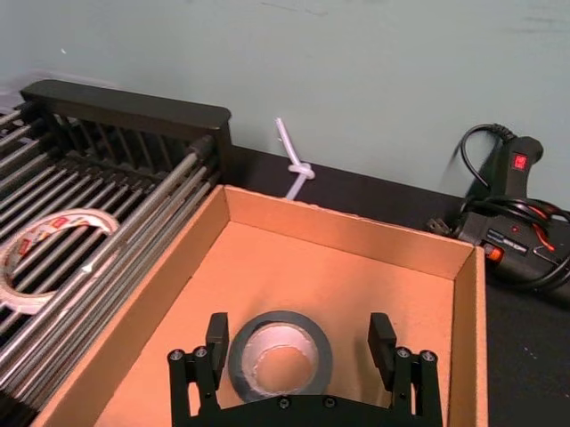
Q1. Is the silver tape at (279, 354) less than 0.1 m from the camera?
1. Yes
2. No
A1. 2. No

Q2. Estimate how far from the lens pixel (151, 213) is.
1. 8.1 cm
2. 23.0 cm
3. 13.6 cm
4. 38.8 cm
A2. 2. 23.0 cm

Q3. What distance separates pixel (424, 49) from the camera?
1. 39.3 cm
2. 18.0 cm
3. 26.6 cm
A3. 3. 26.6 cm

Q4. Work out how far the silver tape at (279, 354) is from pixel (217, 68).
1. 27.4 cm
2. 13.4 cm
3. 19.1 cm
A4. 1. 27.4 cm

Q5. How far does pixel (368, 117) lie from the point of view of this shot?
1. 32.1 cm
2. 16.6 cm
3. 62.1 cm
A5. 1. 32.1 cm

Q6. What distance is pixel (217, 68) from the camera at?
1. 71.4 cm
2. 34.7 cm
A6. 2. 34.7 cm

